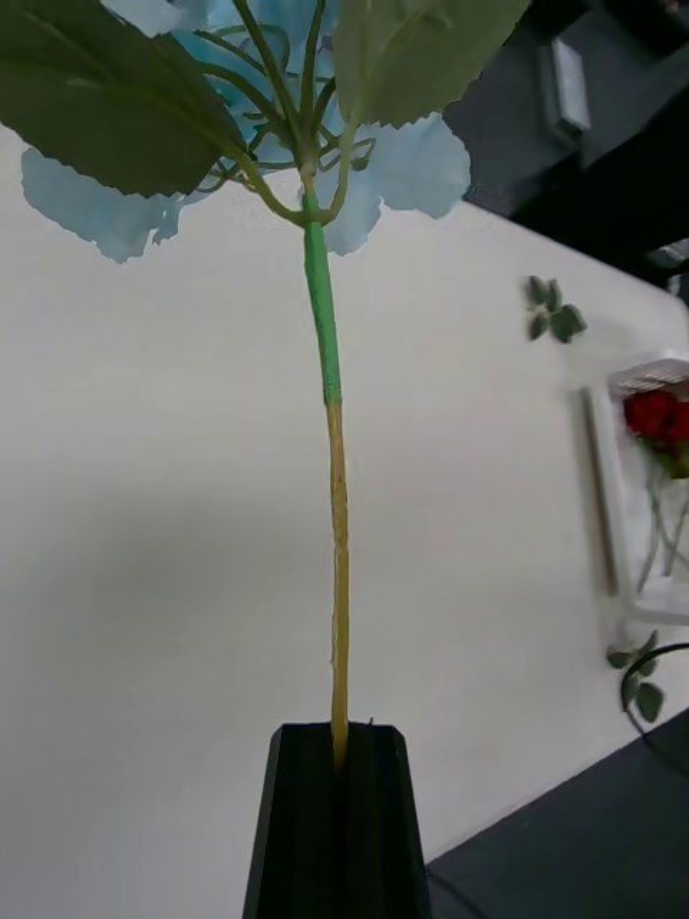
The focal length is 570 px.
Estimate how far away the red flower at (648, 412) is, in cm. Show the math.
Actual size: about 7.0 cm
Edges: (636, 432), (662, 391)
Size in the image = sqrt((662 - 636)^2 + (432 - 391)^2) = 49 px
Distance from the camera = focal length * actual size / size in the image = 570 * 7.0 / 49 = 81.4 cm
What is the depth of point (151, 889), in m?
0.387
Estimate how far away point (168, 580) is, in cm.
42.4
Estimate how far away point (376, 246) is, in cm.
60.9
